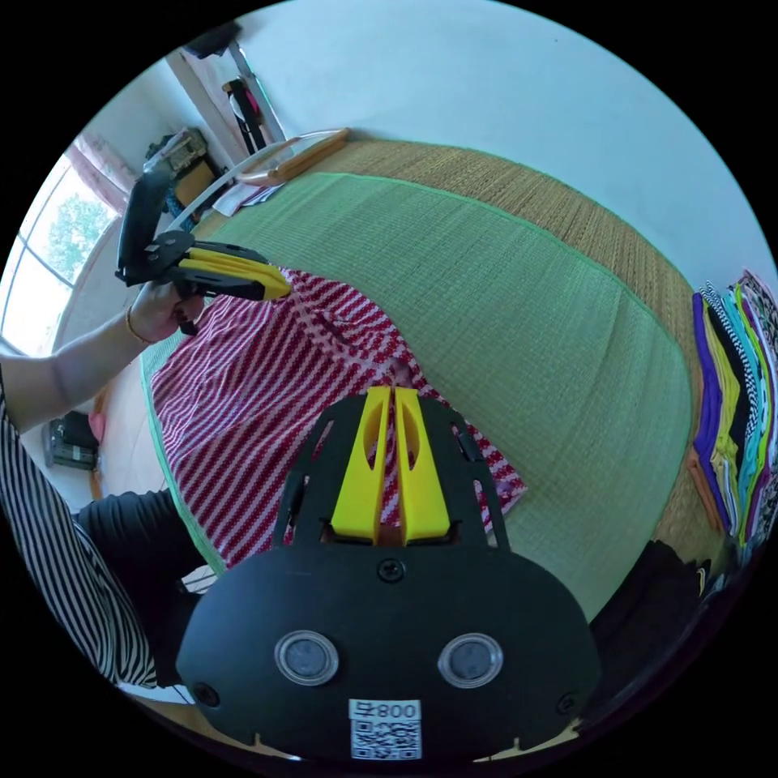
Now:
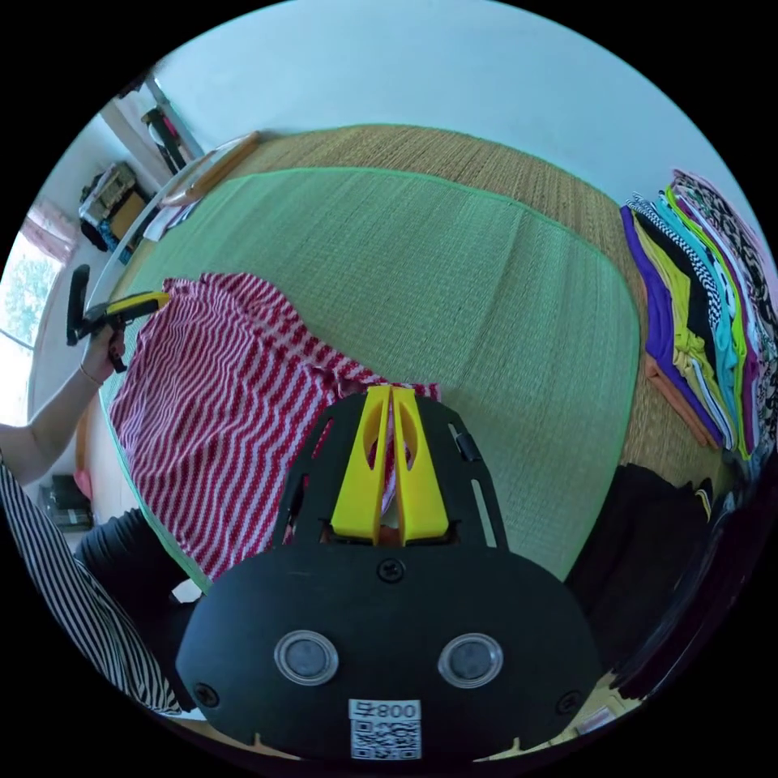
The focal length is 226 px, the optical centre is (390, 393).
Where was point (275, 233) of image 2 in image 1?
[381, 248]
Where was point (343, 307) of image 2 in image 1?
[459, 356]
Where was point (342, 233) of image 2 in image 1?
[458, 271]
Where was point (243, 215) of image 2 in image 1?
[338, 217]
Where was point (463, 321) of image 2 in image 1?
[569, 398]
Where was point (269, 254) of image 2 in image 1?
[374, 270]
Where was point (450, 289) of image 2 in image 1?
[560, 363]
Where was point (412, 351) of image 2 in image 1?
[523, 419]
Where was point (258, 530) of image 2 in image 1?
hidden
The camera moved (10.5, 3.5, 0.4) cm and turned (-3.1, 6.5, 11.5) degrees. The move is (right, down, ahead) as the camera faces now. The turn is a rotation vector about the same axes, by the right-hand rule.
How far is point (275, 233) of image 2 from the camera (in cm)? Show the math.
Same point in image 1: (381, 248)
Lens distortion: too large to triangulate
Depth ≈ 32.4 cm
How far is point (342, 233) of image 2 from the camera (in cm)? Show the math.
Same point in image 1: (458, 271)
Lens distortion: too large to triangulate
Depth ≈ 30.3 cm
